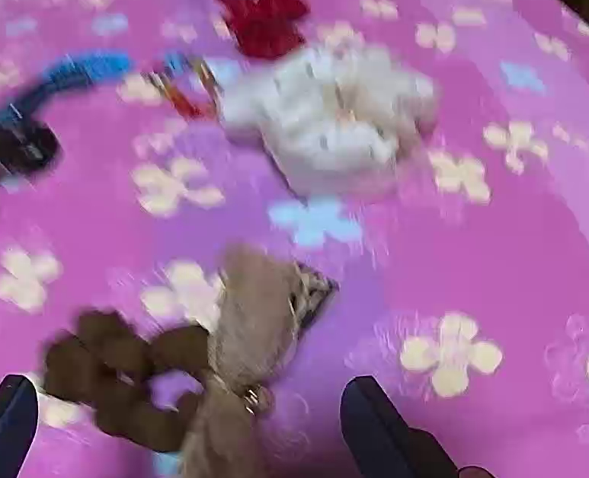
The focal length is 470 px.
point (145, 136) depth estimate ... 28.1 cm
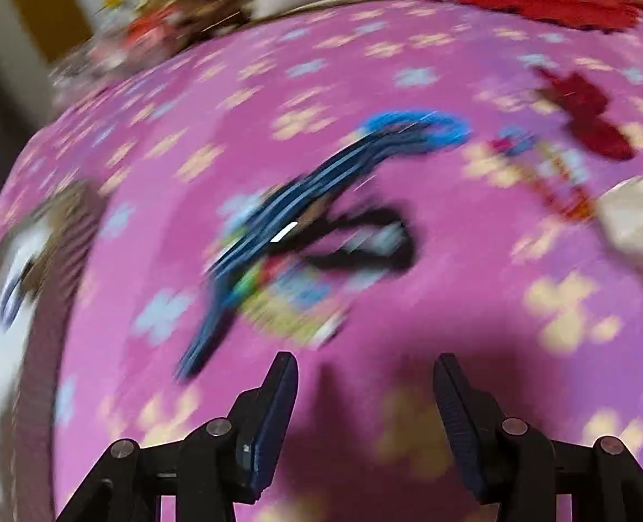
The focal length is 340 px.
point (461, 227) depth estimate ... 17.7 cm
